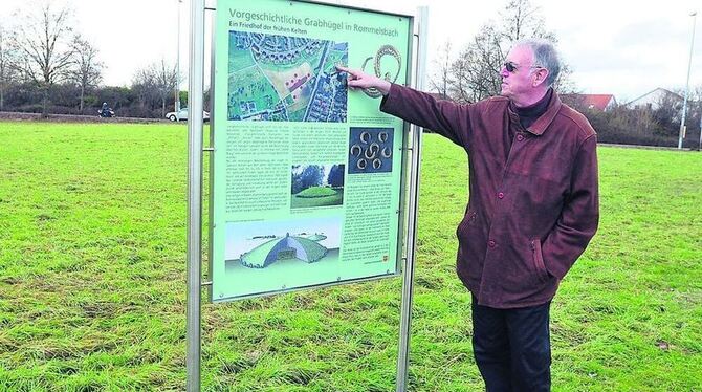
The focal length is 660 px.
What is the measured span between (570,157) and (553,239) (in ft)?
1.17

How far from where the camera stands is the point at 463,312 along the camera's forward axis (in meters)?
5.38

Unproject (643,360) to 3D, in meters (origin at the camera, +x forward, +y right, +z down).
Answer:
(4.62, 2.04, 1.14)

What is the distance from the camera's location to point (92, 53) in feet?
112

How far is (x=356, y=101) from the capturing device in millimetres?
3031

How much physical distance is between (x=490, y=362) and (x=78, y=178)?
978 centimetres

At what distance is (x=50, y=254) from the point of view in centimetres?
645

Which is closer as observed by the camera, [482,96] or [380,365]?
[380,365]

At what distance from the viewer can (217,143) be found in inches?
102

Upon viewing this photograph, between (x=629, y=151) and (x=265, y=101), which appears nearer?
(x=265, y=101)

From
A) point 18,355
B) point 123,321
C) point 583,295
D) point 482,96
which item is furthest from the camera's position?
point 482,96

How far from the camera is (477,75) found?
30359mm

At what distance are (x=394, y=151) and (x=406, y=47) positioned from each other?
1.67 ft

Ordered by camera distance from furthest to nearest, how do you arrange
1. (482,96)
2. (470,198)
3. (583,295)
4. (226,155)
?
1. (482,96)
2. (583,295)
3. (470,198)
4. (226,155)

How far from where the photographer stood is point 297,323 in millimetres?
4934

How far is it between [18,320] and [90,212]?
4101mm

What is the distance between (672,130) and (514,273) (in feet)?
150

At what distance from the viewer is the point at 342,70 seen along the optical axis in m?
2.96

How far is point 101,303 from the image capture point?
5152 mm

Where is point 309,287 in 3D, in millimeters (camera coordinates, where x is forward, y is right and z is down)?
(3057, -191, 423)

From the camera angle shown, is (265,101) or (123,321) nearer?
(265,101)

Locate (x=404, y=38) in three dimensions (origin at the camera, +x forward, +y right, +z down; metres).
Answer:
(3.21, 0.26, -0.76)

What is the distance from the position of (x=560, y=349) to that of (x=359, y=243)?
2.30m
